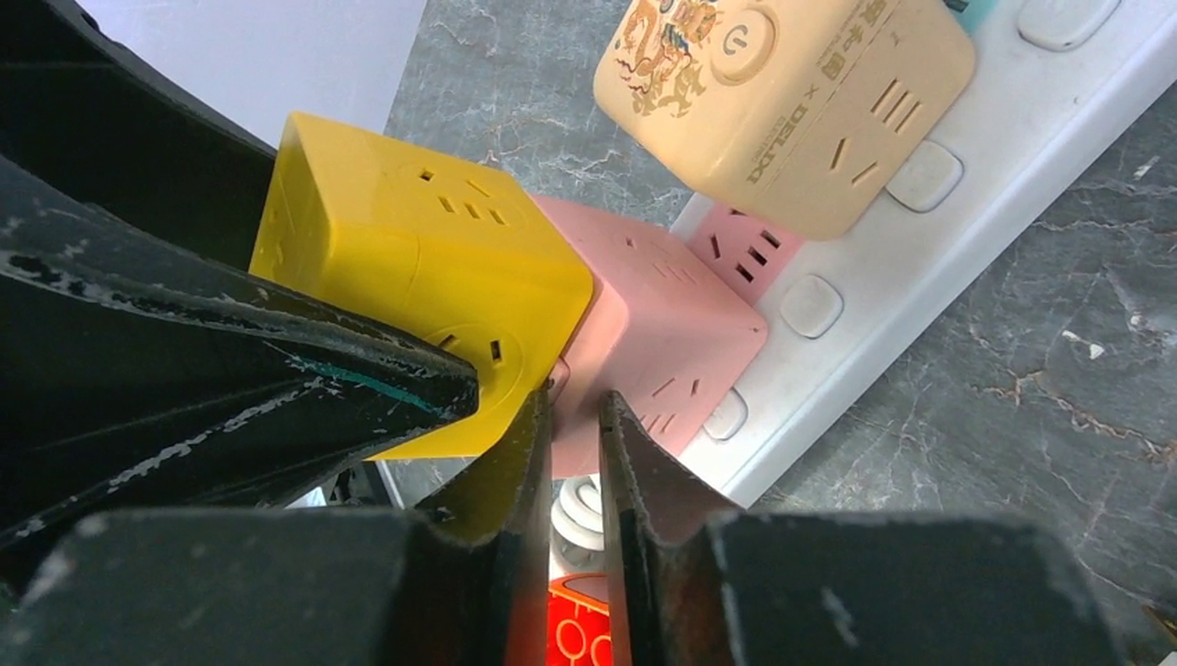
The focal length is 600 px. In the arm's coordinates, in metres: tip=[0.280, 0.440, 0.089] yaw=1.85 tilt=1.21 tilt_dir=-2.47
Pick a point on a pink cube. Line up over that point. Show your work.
Pink cube: at (653, 340)
Spot straight below the gripper: (579, 402)
Error right in the image ~ 0.016 m
Error up in the image ~ 0.015 m
Image right, in the arm's axes = (cos(yaw), sin(yaw)) = (cos(1.85), sin(1.85)) = (-0.276, 0.961)
Image up, in the arm's axes = (-sin(yaw), cos(yaw)) = (-0.961, -0.276)
Move = error right * image right + error up * image up = 0.016 * (-0.276, 0.961) + 0.015 * (-0.961, -0.276) = (-0.019, 0.011) m
Target = tip + move = (0.280, 0.440) + (-0.019, 0.011) = (0.261, 0.451) m
Length of the move = sqrt((-0.019)**2 + 0.011**2) = 0.022 m
Lined up before moving (within 0.02 m)? 0.022 >= 0.02, so no
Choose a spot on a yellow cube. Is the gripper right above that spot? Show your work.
Yellow cube: at (418, 265)
Spot straight below the gripper: (579, 402)
Error right in the image ~ 0.009 m (as if seen from straight overhead; perspective puts the point's pixel left of the landing spot)
Error up in the image ~ 0.023 m
Image right, in the arm's axes = (cos(yaw), sin(yaw)) = (cos(1.85), sin(1.85)) = (-0.276, 0.961)
Image up, in the arm's axes = (-sin(yaw), cos(yaw)) = (-0.961, -0.276)
Move = error right * image right + error up * image up = 0.009 * (-0.276, 0.961) + 0.023 * (-0.961, -0.276) = (-0.025, 0.002) m
Target = tip + move = (0.280, 0.440) + (-0.025, 0.002) = (0.255, 0.442) m
Length of the move = sqrt((-0.025)**2 + 0.002**2) = 0.025 m
Lined up (within 0.02 m)? 0.025 >= 0.02, so no
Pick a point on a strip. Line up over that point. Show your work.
Strip: at (888, 265)
Spot straight below the gripper: (579, 402)
Error right in the image ~ 0.058 m
Error up in the image ~ 0.034 m
Image right, in the arm's axes = (cos(yaw), sin(yaw)) = (cos(1.85), sin(1.85)) = (-0.276, 0.961)
Image up, in the arm's axes = (-sin(yaw), cos(yaw)) = (-0.961, -0.276)
Move = error right * image right + error up * image up = 0.058 * (-0.276, 0.961) + 0.034 * (-0.961, -0.276) = (-0.049, 0.046) m
Target = tip + move = (0.280, 0.440) + (-0.049, 0.046) = (0.231, 0.486) m
Length of the move = sqrt((-0.049)**2 + 0.046**2) = 0.067 m
Lined up before moving (within 0.02 m)? 0.067 >= 0.02, so no
